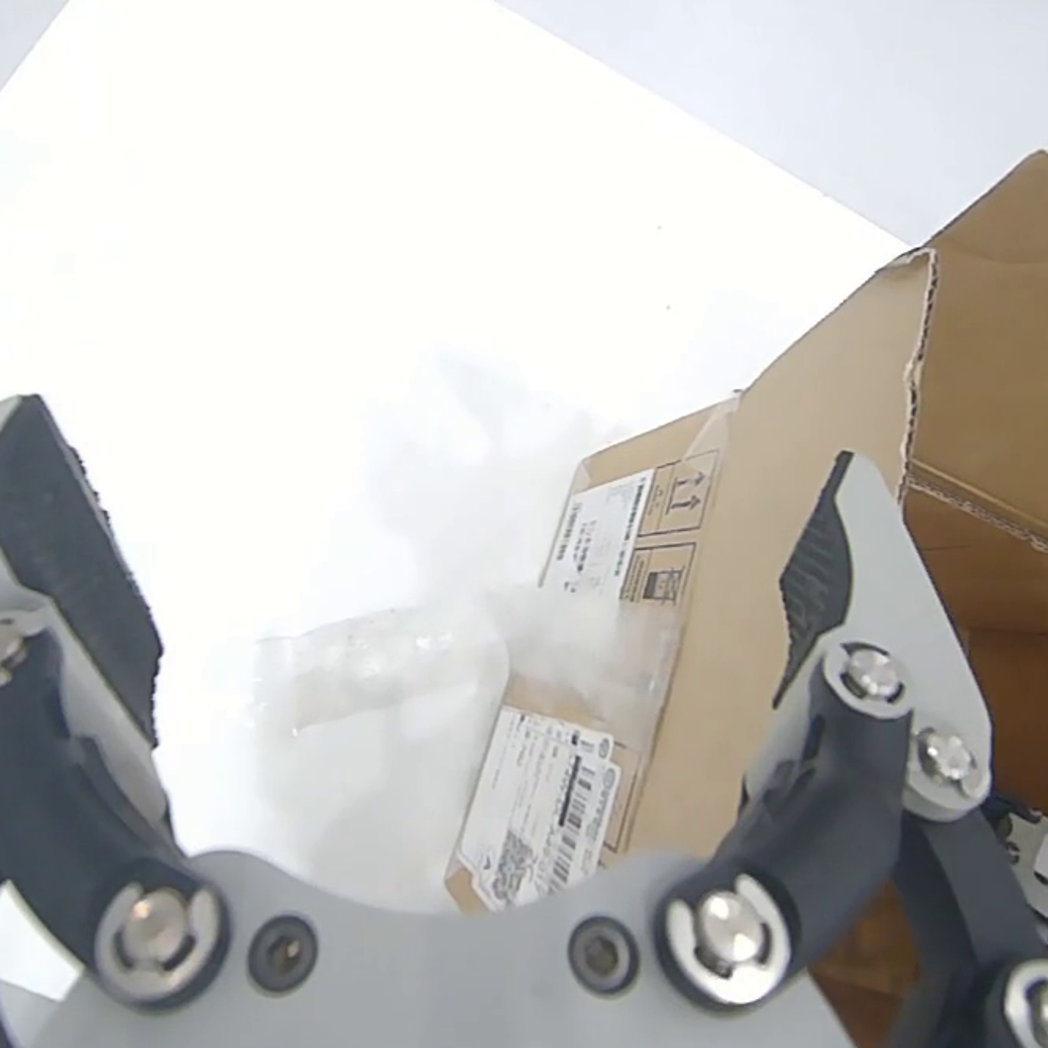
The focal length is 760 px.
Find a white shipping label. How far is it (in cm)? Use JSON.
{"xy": [601, 522], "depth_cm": 37.4}
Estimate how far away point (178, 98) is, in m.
0.423
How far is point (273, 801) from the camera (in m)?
0.365
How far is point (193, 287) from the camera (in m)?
0.404
